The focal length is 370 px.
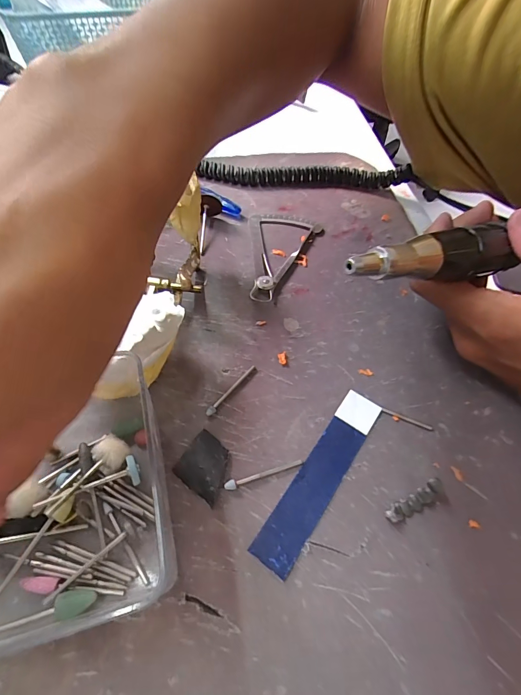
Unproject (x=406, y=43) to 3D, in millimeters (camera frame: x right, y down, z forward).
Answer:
(84, -175, 212)

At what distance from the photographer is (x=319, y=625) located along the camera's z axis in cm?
15.9

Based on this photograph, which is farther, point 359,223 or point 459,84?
point 359,223

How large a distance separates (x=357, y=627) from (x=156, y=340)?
0.528 ft

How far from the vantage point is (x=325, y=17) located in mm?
204

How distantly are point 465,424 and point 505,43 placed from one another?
20.7cm

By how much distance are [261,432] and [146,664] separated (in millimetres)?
110

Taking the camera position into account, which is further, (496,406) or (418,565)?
(496,406)

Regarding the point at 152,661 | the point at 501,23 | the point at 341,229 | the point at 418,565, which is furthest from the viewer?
the point at 341,229

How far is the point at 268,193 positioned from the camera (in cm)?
33.0

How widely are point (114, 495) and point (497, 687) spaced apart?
0.182 meters

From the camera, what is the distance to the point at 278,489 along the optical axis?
0.624ft

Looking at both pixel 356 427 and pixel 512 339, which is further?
pixel 356 427

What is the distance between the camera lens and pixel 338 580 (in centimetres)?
16.8

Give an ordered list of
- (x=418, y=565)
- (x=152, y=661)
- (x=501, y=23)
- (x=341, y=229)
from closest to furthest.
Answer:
(x=152, y=661)
(x=418, y=565)
(x=501, y=23)
(x=341, y=229)

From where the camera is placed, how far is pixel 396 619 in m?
0.160

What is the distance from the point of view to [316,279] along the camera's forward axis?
274 mm

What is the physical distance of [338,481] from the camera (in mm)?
192

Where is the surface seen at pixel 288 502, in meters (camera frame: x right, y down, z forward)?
(0.014, 0.078, 0.186)

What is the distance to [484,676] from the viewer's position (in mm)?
150

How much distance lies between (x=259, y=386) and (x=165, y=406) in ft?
0.186

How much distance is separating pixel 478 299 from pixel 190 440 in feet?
0.550

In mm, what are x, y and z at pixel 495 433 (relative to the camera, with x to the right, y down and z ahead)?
(133, 49, 209)
